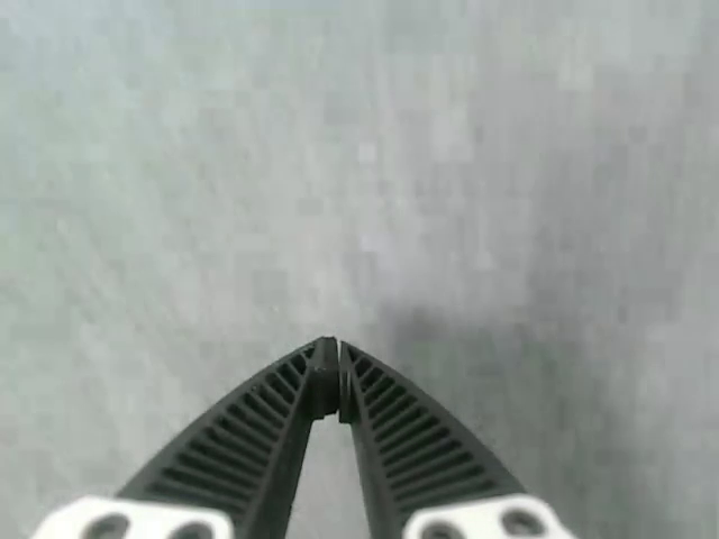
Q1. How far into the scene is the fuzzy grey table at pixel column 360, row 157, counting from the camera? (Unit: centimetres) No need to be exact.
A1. 18 centimetres from the camera.

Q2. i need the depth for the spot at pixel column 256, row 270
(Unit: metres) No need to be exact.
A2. It's 0.17 metres away.

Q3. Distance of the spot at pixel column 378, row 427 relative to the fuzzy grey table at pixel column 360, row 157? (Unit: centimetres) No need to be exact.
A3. Somewhere around 11 centimetres.

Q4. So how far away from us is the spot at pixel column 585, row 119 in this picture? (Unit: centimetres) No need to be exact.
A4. 18 centimetres or so.

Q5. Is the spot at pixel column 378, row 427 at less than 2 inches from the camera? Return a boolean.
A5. False

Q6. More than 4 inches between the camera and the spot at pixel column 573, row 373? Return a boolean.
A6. True

